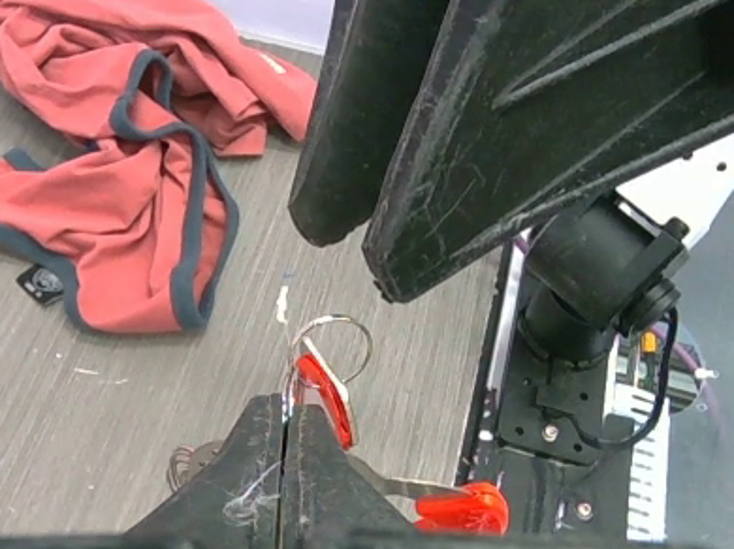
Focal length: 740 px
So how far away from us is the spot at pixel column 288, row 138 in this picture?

65 centimetres

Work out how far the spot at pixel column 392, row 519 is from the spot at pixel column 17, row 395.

47 centimetres

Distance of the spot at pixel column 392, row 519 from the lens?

9 centimetres

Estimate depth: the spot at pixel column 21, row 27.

59 centimetres

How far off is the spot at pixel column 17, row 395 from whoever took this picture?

48 centimetres

